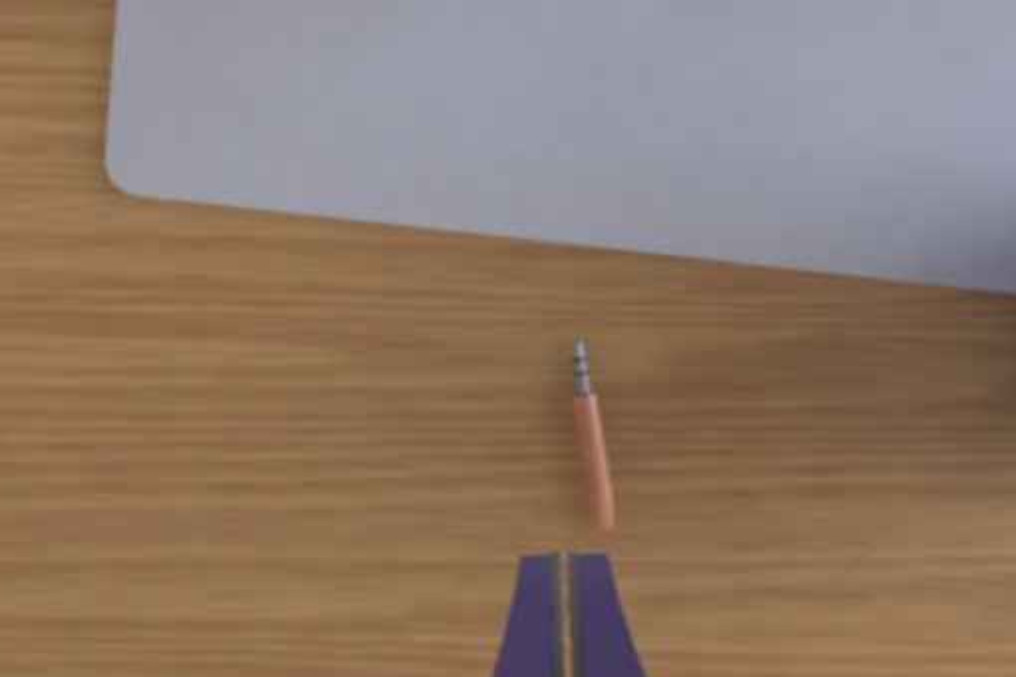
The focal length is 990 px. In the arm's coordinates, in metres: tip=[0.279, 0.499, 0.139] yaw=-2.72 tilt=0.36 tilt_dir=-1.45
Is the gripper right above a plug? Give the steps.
Plug: at (592, 443)
Spot straight below the gripper: (510, 437)
Gap right in the image ≈ 0.020 m
Gap up in the image ≈ -0.001 m
Image right, in the arm's axes = (cos(yaw), sin(yaw)) = (cos(-2.72), sin(-2.72)) = (-0.912, -0.409)
Image up, in the arm's axes = (-sin(yaw), cos(yaw)) = (0.409, -0.912)
Move = gap right × image right + gap up × image up = 0.020 × (-0.912, -0.409) + (-0.001) × (0.409, -0.912) = (-0.019, -0.007) m
Target = tip + move = (0.279, 0.499) + (-0.019, -0.007) = (0.260, 0.492) m
Distance to move = √((-0.019)² + (-0.007)²) = 0.02025 m
Lined up (within 0.02 m)? 0.02025 ≥ 0.02, so no
